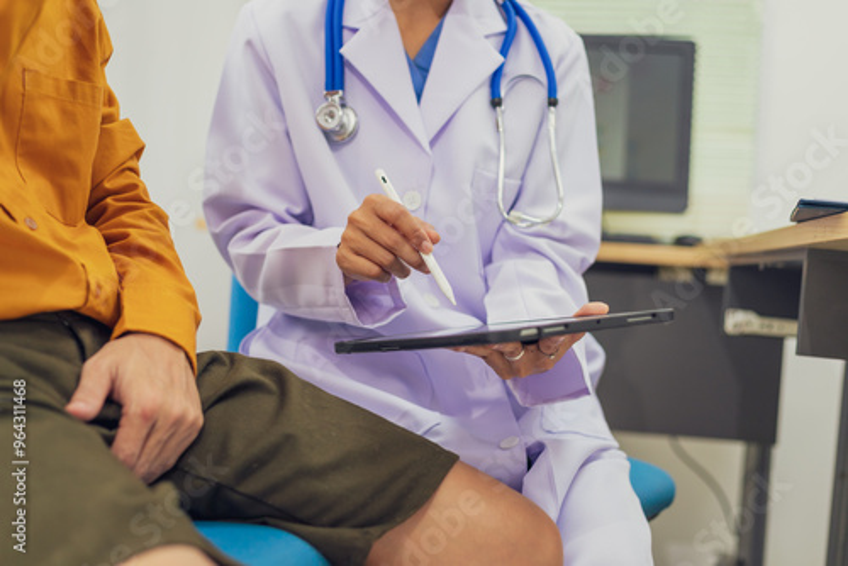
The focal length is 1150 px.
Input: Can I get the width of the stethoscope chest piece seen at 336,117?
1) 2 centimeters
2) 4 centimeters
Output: 2)
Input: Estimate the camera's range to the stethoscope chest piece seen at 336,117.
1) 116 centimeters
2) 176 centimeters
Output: 1)
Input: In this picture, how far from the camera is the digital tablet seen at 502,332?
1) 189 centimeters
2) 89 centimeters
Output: 2)
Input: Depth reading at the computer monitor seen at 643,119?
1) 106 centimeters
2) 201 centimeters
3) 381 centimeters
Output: 2)
